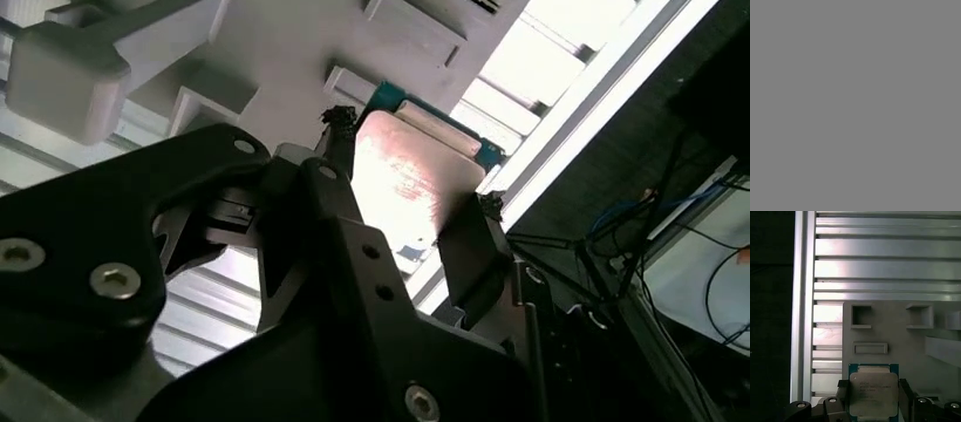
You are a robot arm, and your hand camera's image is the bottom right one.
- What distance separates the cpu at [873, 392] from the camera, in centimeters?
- 15.0 cm from the camera.
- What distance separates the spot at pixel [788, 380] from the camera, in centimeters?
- 113.1 cm from the camera.
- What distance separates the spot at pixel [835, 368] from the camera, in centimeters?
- 30.3 cm from the camera.
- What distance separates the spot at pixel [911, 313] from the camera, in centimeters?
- 29.6 cm from the camera.
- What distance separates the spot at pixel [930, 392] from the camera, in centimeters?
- 27.6 cm from the camera.
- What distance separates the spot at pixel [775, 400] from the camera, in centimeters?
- 112.9 cm from the camera.
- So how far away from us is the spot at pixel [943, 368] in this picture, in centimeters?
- That's 28.9 cm.
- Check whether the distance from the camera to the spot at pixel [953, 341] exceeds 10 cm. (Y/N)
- Y
